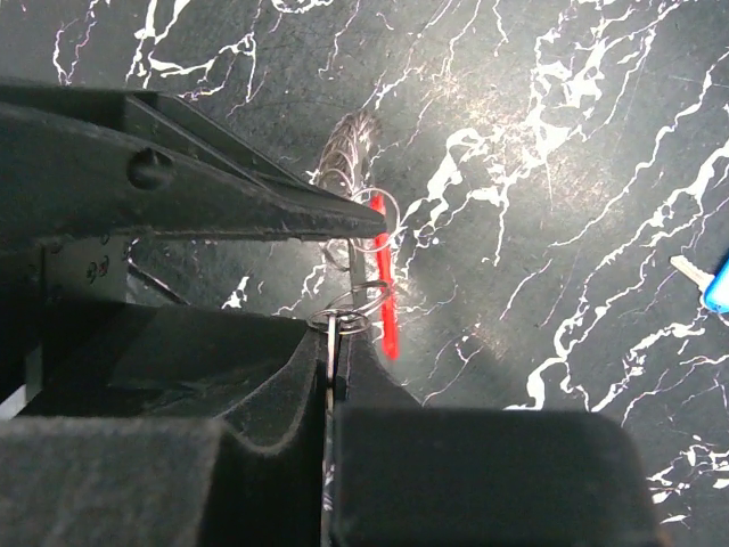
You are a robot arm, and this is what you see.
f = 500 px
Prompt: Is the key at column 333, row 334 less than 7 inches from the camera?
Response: yes

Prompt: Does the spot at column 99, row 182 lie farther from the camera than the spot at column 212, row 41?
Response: no

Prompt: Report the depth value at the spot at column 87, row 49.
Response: about 12.5 inches

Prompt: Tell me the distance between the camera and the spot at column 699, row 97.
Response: about 11.6 inches

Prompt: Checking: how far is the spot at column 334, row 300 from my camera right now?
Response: about 13.7 inches

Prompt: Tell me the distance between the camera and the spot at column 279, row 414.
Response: about 3.1 inches

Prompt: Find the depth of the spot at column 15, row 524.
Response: about 1.1 inches

